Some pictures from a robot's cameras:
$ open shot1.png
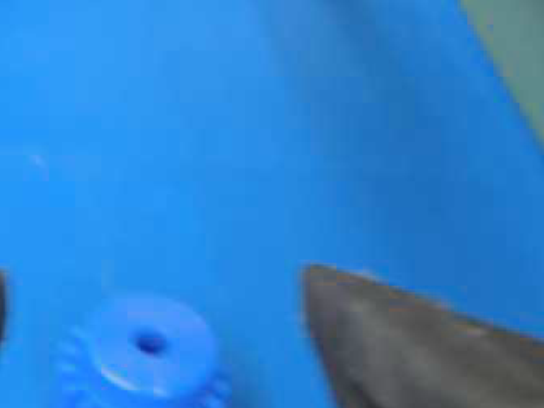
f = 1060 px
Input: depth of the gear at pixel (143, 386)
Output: Around 14.4 inches.
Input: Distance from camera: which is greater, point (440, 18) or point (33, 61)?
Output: Point (440, 18).
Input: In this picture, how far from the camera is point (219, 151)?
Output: Around 22.3 inches.
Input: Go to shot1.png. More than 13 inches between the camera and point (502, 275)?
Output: Yes.
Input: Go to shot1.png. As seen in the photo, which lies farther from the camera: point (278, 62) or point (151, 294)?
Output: Point (278, 62).
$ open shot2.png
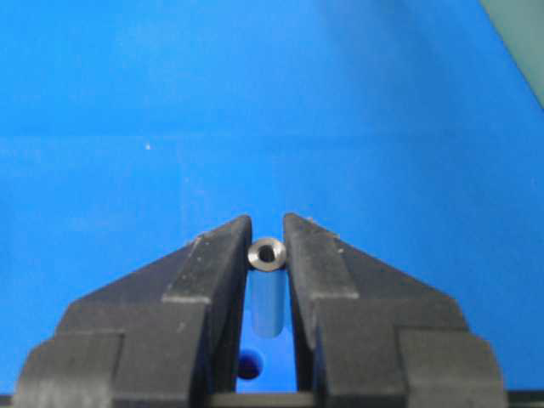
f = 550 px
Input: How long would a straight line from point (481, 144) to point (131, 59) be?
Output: Around 9.9 inches.
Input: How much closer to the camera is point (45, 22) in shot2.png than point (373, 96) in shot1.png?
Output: 9.5 inches.
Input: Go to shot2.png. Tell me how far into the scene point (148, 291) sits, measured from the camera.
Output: Around 3.5 inches.
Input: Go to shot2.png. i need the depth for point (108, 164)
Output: Around 13.2 inches.
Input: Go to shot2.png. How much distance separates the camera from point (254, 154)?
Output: Around 13.9 inches.
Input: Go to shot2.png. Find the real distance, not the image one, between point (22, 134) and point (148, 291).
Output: Around 11.5 inches.
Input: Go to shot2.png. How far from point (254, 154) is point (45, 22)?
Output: Around 7.6 inches.
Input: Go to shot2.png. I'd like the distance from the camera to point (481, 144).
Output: Around 15.1 inches.
